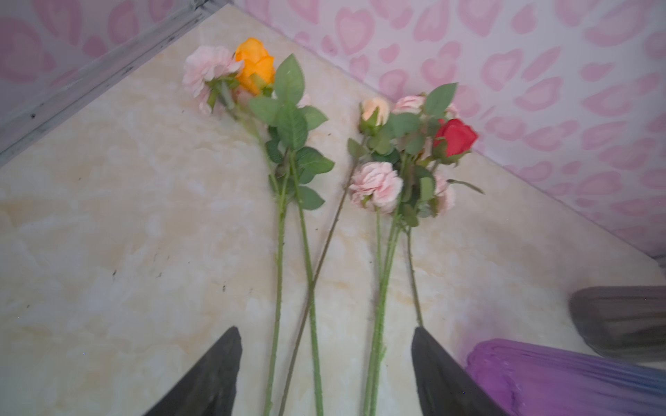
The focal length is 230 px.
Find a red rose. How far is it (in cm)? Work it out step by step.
Location: (459, 135)
Opposite edges: (440, 128), (469, 149)
Size in the image = √((469 - 440)² + (149 - 128)²) = 36 px
Actual size ≈ 4.9 cm
Depth = focal length · actual size / size in the image = 230 · 4.9 / 36 = 31.3 cm
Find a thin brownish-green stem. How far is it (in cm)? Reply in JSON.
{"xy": [412, 276], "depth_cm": 31.1}
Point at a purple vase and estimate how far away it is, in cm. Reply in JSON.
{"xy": [537, 380], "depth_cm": 21.9}
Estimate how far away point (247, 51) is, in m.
0.30
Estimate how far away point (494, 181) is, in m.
0.47
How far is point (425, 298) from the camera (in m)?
0.31
